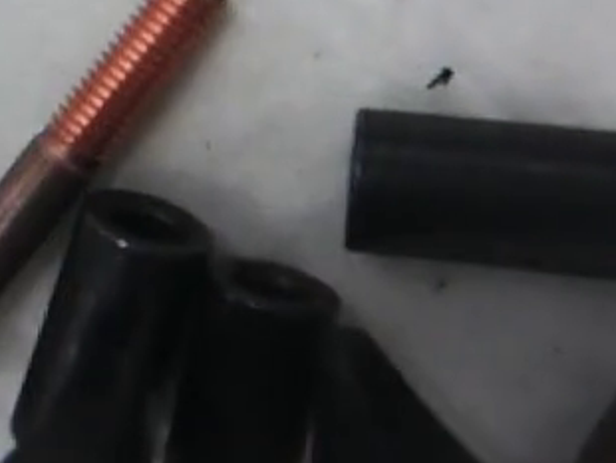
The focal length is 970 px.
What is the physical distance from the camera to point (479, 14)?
0.401 ft

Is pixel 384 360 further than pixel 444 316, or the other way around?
pixel 444 316

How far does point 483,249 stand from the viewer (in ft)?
0.39

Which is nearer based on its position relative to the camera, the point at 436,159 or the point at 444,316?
the point at 436,159

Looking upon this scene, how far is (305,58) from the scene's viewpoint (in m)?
0.12

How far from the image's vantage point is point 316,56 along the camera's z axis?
0.12m

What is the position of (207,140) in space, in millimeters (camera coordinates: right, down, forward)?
(-13, -12, 129)

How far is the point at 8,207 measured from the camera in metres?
0.12

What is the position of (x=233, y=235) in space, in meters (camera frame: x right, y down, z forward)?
(-0.010, 0.001, 0.133)

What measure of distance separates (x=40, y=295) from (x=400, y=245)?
2.06 inches

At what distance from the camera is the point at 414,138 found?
4.50 inches

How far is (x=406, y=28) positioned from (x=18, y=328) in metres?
0.07

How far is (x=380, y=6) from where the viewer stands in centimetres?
12.2

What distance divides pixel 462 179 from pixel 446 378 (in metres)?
0.04

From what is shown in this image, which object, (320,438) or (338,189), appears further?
(338,189)

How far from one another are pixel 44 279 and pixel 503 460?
6.7 centimetres

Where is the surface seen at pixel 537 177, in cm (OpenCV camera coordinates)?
(2.6, -0.6, 11.3)

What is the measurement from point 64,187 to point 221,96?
0.02 m

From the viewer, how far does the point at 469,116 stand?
0.13m

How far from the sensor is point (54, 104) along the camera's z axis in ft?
0.42

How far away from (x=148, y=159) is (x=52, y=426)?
5.0 cm
